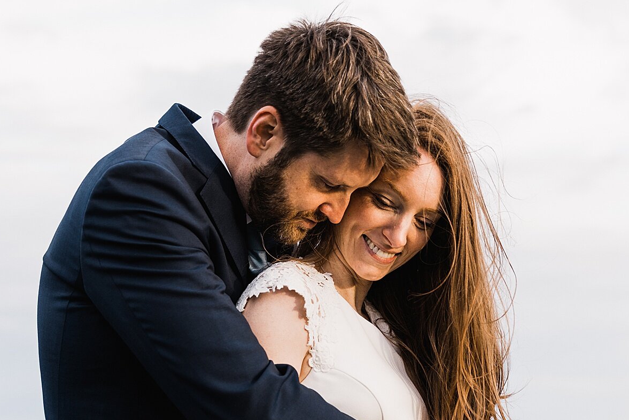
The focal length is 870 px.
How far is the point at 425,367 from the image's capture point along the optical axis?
10.5 feet

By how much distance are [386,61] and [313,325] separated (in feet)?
2.80

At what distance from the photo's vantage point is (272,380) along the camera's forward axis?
221cm

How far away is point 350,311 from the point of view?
301 centimetres

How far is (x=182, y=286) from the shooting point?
2.19m

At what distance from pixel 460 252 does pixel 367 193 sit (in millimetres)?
458

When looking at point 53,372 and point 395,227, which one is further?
point 395,227

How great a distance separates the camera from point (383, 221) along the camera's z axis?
117 inches

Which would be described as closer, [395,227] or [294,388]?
[294,388]

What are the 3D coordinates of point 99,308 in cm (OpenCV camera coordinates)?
(-58, 26, 233)

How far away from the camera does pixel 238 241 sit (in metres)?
2.60

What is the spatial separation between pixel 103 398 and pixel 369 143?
108cm

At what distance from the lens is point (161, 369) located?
2205mm

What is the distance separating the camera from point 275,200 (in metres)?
2.70

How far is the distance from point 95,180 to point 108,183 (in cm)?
8

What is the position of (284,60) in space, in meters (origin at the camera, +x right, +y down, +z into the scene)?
(-0.09, -0.46, 2.74)

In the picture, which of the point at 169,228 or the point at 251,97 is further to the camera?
the point at 251,97

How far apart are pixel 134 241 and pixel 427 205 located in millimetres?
1146

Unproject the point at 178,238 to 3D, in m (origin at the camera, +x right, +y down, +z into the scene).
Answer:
(-0.35, 0.07, 2.26)

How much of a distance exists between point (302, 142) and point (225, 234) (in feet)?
1.27

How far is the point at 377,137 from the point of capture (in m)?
2.67
